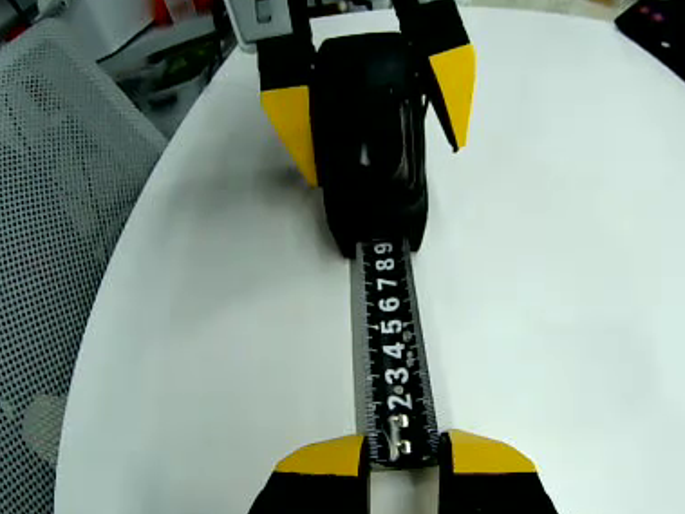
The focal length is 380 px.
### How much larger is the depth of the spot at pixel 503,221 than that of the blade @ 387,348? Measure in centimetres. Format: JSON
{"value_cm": 4.3}

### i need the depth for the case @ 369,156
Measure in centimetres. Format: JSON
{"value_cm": 15.4}

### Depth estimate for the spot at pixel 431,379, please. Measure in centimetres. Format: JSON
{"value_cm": 14.0}

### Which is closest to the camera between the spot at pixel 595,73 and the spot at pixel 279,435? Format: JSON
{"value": "spot at pixel 279,435"}

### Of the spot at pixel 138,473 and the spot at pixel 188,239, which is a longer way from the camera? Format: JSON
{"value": "spot at pixel 188,239"}

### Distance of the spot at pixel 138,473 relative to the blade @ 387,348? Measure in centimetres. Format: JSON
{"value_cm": 12.3}

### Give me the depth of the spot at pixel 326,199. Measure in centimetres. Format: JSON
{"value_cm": 17.8}

